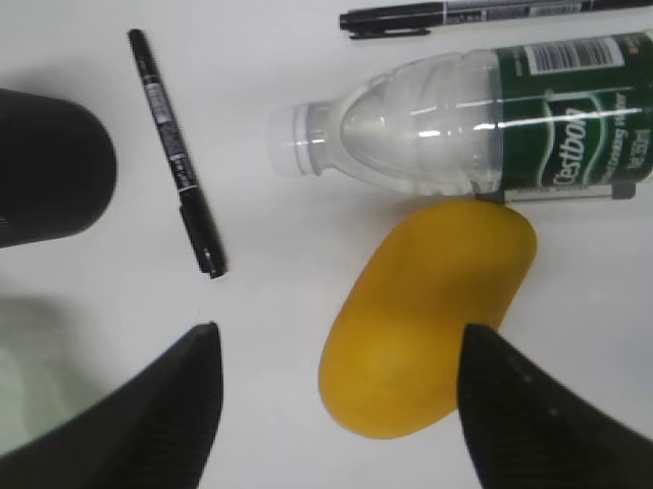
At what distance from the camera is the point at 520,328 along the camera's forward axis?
9.41 inches

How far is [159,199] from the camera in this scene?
0.271 m

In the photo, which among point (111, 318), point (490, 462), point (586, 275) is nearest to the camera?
point (490, 462)

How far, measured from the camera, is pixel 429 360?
196 millimetres

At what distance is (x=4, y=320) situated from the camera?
297mm

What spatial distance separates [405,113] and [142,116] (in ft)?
0.493

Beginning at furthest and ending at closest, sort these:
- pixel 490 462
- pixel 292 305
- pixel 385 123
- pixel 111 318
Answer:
pixel 111 318, pixel 292 305, pixel 385 123, pixel 490 462

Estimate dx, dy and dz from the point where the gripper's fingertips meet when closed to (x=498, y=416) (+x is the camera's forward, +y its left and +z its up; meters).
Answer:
(-0.025, -0.029, 0.000)

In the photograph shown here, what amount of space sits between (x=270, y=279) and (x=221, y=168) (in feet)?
0.209

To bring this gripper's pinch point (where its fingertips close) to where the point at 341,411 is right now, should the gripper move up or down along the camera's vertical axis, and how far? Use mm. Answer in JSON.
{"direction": "down", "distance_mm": 43}

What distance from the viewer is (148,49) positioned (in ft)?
0.867

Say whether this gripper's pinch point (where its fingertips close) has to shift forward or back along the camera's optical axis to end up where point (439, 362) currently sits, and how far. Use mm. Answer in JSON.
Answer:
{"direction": "forward", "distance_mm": 76}

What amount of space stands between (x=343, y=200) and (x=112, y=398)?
0.177 m

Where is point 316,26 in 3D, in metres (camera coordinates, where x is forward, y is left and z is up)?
(0.248, 0.005, 0.099)

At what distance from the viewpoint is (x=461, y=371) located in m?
0.116

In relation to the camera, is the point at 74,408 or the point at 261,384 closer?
the point at 261,384

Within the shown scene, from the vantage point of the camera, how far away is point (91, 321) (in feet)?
0.936

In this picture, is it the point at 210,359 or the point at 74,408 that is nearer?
the point at 210,359

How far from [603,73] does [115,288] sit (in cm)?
25.3

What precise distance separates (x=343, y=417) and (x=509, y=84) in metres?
0.149

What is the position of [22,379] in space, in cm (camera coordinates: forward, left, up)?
(27.6, 16.6, -8.3)

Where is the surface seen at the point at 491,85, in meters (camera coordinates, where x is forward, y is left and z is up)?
(0.184, -0.060, 0.052)

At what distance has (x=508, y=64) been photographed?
184 millimetres

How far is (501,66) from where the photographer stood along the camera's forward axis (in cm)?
18.5

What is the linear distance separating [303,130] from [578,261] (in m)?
0.139

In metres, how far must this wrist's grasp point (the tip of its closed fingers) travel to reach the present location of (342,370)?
0.093

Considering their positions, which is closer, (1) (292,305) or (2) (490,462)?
(2) (490,462)
